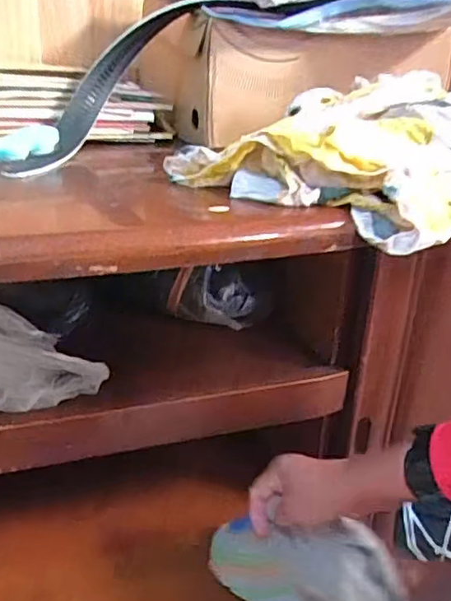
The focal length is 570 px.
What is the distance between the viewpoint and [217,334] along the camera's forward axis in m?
0.709

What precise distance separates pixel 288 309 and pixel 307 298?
0.085 ft

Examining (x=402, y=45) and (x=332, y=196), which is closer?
(x=332, y=196)

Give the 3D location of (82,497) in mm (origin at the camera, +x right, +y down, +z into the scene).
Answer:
(-181, 249, 704)

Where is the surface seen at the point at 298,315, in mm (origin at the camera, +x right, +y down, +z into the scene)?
(87, 19, 709)

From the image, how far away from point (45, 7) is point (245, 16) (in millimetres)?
335

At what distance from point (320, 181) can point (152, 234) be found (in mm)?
148

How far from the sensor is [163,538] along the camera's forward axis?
67.1 centimetres

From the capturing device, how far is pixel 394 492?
48.0cm

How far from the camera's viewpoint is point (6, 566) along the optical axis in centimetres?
60.7

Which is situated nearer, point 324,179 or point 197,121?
point 324,179

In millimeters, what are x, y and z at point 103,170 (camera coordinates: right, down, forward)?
(-151, -158, 703)

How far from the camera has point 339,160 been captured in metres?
0.426

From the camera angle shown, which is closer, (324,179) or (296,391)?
(324,179)

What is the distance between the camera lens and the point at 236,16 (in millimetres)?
640

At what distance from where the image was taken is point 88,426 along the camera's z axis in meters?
0.546

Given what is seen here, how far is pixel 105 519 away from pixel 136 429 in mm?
195

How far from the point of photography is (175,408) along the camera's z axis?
0.568m

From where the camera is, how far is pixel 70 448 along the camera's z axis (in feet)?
1.791

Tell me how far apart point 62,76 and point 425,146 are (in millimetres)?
428

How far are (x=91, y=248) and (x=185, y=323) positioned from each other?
0.360 m

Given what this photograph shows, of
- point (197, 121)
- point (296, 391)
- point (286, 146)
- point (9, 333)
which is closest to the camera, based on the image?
point (286, 146)

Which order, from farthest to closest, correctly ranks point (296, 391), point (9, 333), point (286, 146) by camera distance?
point (296, 391), point (9, 333), point (286, 146)
